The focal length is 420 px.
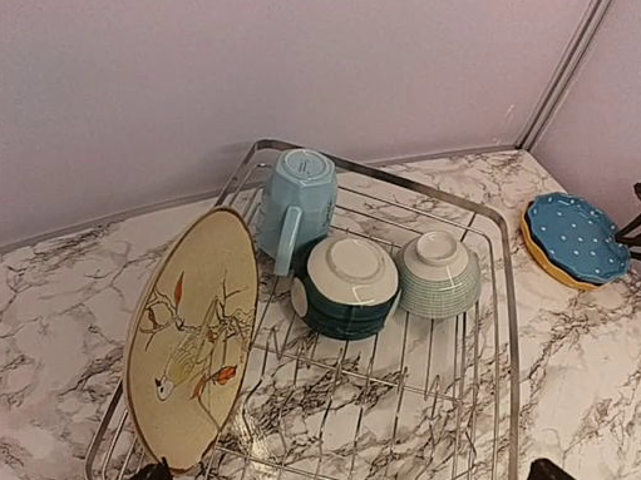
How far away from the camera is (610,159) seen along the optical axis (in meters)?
0.693

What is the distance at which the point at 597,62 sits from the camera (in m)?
0.662

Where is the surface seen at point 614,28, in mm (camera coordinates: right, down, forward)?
(549, -420, 606)

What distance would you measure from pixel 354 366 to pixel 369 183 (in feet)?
1.005

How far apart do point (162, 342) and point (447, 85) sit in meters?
0.583

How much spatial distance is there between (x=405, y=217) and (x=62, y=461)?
528 mm

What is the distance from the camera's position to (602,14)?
24.02 inches

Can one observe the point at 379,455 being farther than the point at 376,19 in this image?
No

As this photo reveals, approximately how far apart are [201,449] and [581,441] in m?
0.430

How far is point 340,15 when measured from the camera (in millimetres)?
466

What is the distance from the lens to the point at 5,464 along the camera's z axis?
28.6 cm

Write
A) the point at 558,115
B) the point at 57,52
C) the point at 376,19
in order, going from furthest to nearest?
the point at 558,115
the point at 376,19
the point at 57,52

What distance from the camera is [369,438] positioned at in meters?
0.379

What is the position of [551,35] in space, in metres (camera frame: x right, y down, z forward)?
(0.415, -0.385, 0.639)

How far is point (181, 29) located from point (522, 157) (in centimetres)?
70.9

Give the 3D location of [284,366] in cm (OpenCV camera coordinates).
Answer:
(-3.8, 12.9, 41.8)

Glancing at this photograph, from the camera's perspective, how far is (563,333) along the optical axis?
510 millimetres

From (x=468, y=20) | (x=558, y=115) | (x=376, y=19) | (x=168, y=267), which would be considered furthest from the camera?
(x=558, y=115)

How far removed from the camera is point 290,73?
1.648 ft

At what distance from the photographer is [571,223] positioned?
63.7 centimetres

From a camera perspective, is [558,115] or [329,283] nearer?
[329,283]

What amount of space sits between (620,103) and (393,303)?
64.3 cm

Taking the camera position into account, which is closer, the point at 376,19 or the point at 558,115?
the point at 376,19
